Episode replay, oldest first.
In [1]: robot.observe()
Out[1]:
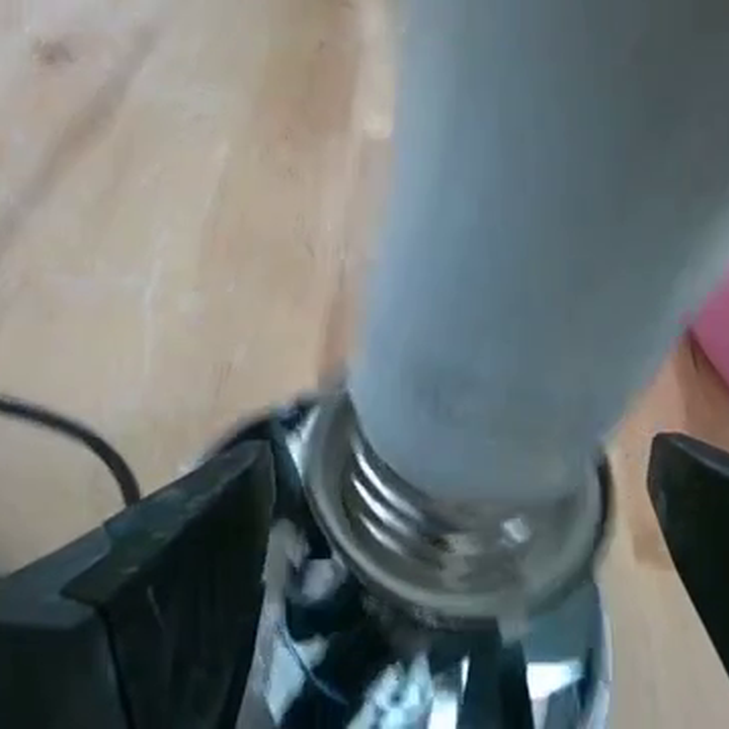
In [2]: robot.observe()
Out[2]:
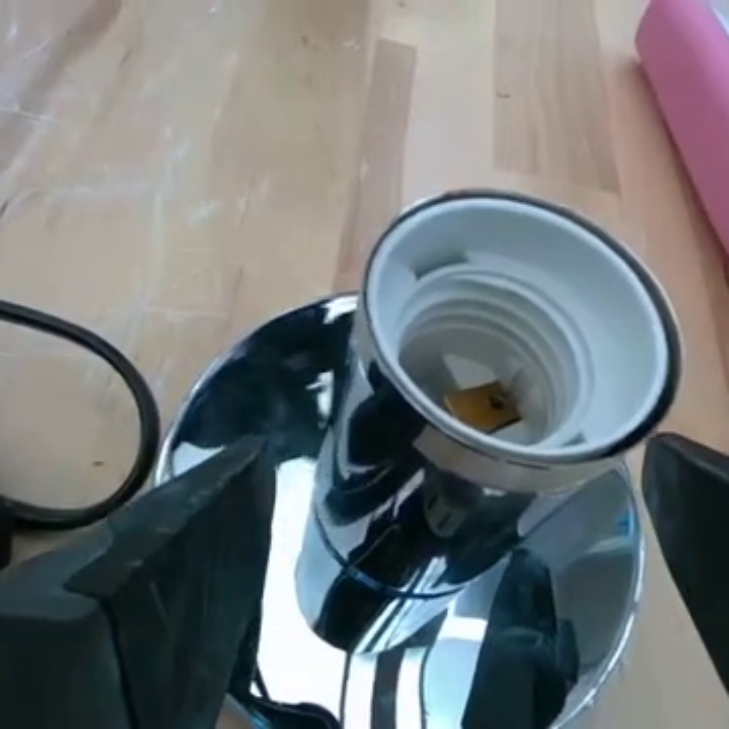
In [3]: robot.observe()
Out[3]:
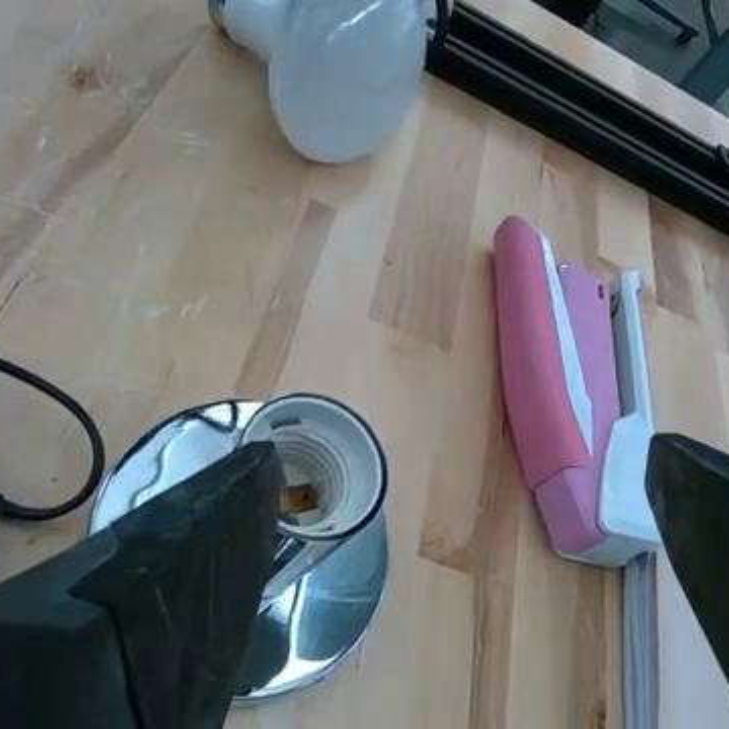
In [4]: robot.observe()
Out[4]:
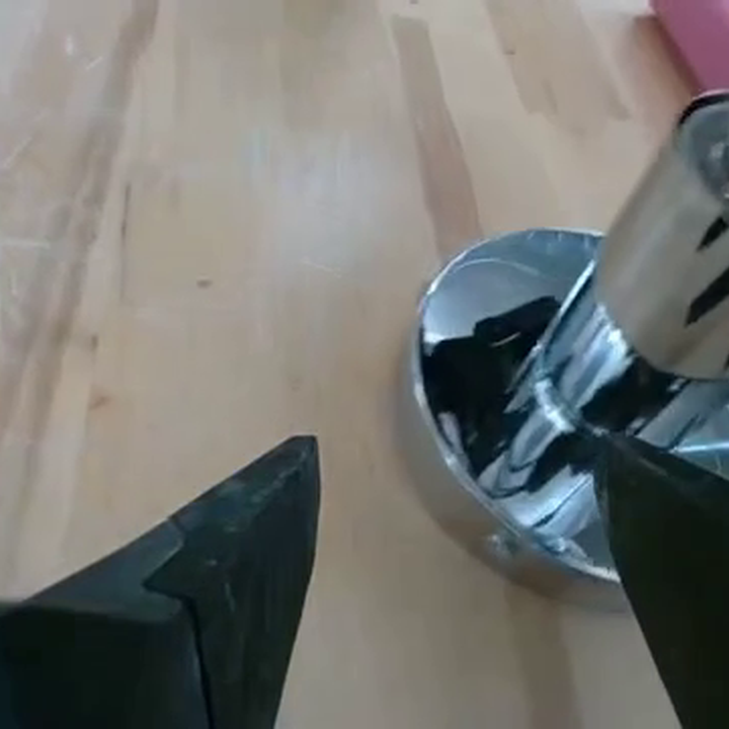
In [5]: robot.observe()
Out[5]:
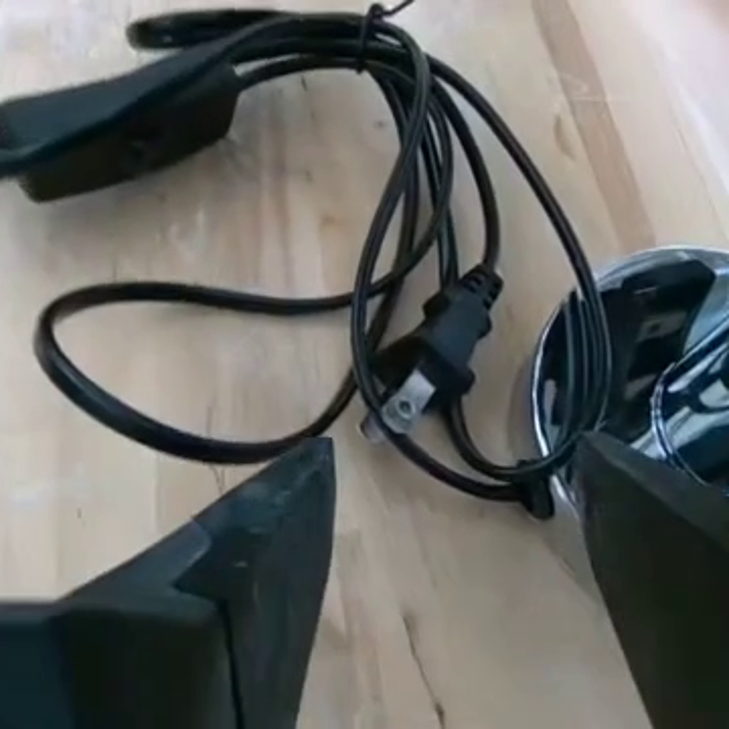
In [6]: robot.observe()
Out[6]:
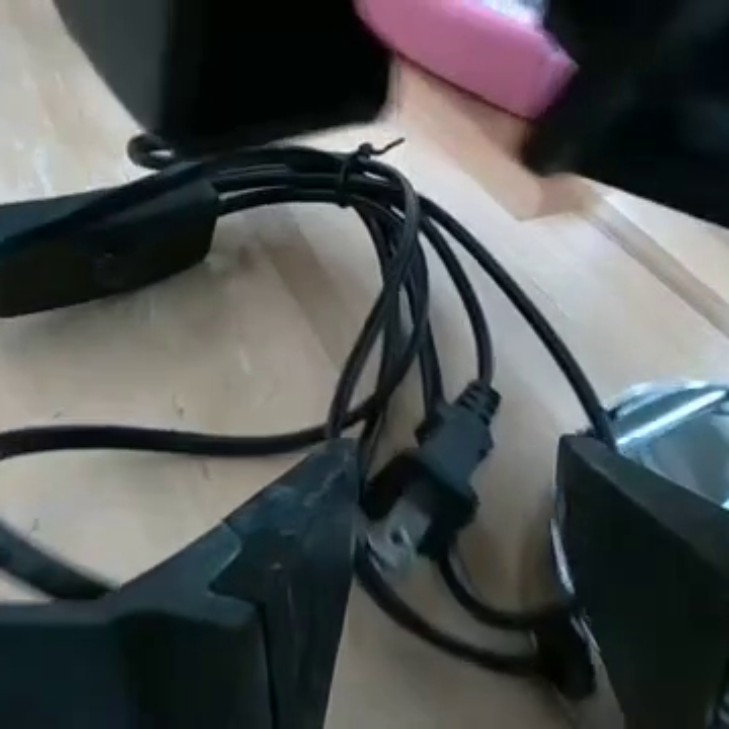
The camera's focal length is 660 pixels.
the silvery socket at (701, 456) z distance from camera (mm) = 156
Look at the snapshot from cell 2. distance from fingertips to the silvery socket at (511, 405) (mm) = 15
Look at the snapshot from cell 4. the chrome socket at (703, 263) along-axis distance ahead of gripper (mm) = 5
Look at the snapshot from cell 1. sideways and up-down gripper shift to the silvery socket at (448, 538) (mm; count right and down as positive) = (-2, +6)
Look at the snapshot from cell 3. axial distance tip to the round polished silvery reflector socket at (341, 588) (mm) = 82
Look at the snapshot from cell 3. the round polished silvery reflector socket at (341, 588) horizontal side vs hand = left
